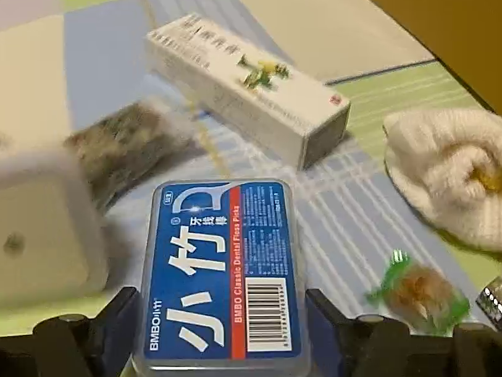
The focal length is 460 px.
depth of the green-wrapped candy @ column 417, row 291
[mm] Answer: about 161 millimetres
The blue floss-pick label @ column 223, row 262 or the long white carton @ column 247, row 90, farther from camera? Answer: the long white carton
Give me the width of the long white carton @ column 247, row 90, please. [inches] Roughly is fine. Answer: about 2 inches
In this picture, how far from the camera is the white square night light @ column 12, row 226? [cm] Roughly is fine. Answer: about 15 centimetres
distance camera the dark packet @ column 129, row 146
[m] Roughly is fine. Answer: about 0.21 metres
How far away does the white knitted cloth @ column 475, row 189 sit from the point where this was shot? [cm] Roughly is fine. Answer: about 17 centimetres
